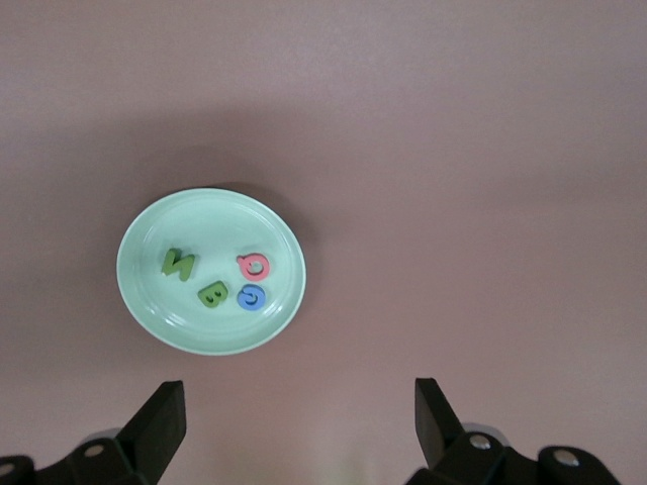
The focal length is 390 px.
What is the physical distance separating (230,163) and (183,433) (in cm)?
30.4

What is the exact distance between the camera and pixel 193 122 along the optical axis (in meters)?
0.386

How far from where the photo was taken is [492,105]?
409 mm

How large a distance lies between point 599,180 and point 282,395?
1.552 feet

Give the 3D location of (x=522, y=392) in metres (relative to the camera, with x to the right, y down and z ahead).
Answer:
(0.284, 0.215, 0.562)

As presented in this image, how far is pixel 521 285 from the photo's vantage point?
0.495 meters

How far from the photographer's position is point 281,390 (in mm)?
516

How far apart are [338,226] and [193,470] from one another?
0.412 metres

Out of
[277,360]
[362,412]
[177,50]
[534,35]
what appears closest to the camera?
[177,50]

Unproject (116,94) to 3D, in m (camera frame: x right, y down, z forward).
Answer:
(-0.199, -0.143, 0.369)

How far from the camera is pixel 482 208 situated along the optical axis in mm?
451

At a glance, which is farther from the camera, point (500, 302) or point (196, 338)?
point (500, 302)

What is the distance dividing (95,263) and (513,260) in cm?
48.6

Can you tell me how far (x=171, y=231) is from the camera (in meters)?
0.418

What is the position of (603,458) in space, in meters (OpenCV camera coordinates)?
(0.453, 0.350, 0.633)

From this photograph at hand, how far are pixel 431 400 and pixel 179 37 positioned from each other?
1.227 feet

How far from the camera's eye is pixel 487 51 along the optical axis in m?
0.389

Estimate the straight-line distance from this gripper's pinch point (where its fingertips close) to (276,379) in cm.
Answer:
36.7

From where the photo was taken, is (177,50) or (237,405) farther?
(237,405)

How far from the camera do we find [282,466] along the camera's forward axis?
56.6cm

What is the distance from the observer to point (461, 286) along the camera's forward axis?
48.6 cm

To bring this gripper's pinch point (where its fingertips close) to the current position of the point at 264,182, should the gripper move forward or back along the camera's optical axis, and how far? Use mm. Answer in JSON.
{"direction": "forward", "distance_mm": 250}

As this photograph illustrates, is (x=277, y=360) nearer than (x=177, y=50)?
No

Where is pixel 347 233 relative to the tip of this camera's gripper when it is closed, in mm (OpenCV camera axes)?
(35, -71, 281)

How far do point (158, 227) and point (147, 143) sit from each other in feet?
0.283

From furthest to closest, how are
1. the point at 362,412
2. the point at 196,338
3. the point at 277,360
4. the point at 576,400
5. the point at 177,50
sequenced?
the point at 576,400
the point at 362,412
the point at 277,360
the point at 196,338
the point at 177,50

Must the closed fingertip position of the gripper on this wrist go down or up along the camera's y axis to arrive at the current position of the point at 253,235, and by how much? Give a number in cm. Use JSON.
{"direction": "up", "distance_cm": 6.9}
